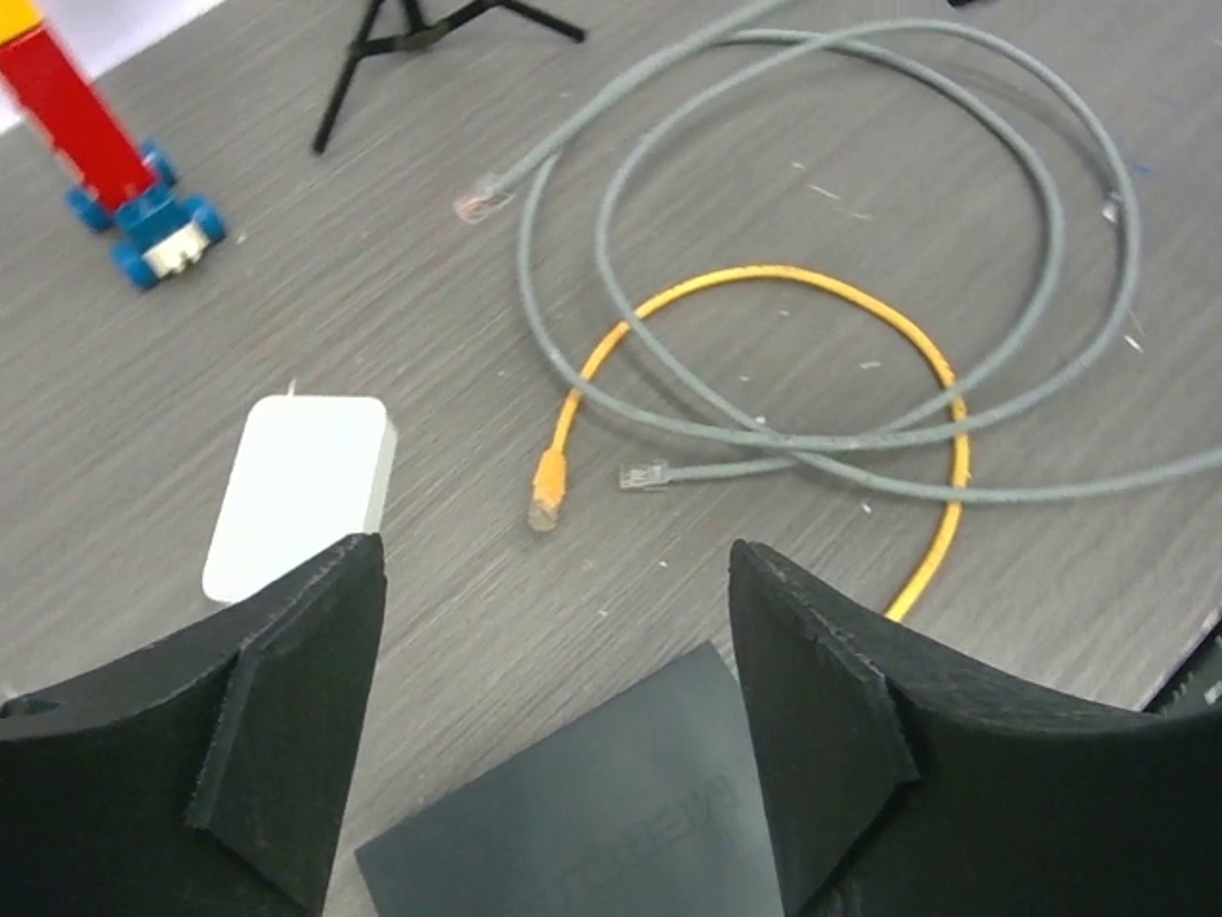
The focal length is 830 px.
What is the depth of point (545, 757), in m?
0.315
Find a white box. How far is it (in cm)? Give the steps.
Pixel: (306, 491)
Opposite edges: (229, 481), (378, 523)
Size in the image = √((378 - 229)² + (523 - 481)²) = 155 px
True size ≈ 7.5 cm
Depth = focal length × true size / size in the image = 830 × 7.5 / 155 = 40.2 cm
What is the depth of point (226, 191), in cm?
50.6
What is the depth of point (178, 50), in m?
0.574
